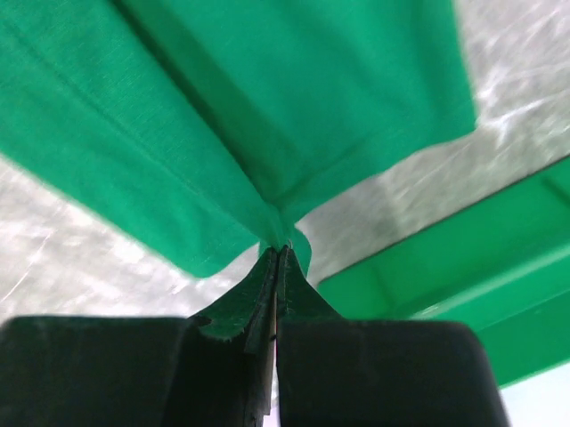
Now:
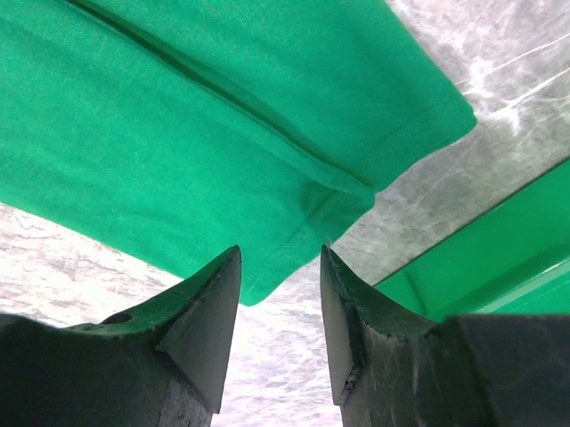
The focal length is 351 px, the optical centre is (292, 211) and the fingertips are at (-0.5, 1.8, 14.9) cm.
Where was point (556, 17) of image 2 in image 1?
[562, 46]
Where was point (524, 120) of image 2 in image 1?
[507, 135]
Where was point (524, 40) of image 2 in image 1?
[536, 58]
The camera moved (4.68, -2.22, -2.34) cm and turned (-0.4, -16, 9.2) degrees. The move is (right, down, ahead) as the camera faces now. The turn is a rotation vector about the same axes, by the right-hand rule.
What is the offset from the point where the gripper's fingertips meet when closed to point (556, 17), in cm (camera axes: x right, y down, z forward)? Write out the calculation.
Match in image 1: (562, 46)
Lens distortion: small
With the camera's turn undone = (562, 46) rotated by (0.4, 16, -9.2) degrees = (723, -74)
Shift in x = 723 - 556 = 167 px
Pixels from centre = 723 - 292 = 431 px
Depth = (focal length * move right - pixels from centre * move ahead) / shift = (351 * 4.68 - 431 * (-2.34)) / 167 = (1642.68 - (-1008.54)) / 167 = 2651.22 / 167 = 15.9 cm
Right of the camera ≈ 12.1 cm
Down from the camera ≈ -8.9 cm
Offset = (right, down, depth) - fingertips = (12.1, -8.9, 15.9) - (-0.5, 1.8, 14.9) = (12.6, -10.7, 1.0) cm
Between the fingers? no
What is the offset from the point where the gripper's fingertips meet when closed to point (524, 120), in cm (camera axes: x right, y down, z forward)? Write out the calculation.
Match in image 1: (507, 135)
Lens distortion: small
With the camera's turn undone = (507, 135) rotated by (0.4, 16, -9.2) degrees = (654, 62)
Shift in x = 654 - 524 = 130 px
Pixels from centre = 654 - 292 = 362 px
Depth = (focal length * move right - pixels from centre * move ahead) / shift = (351 * 4.68 - 362 * (-2.34)) / 130 = (1642.68 - (-847.08)) / 130 = 2489.76 / 130 = 19.2 cm
Right of the camera ≈ 12.9 cm
Down from the camera ≈ -5.1 cm
Offset = (right, down, depth) - fingertips = (12.9, -5.1, 19.2) - (-0.5, 1.8, 14.9) = (13.4, -6.9, 4.3) cm
Between the fingers? no
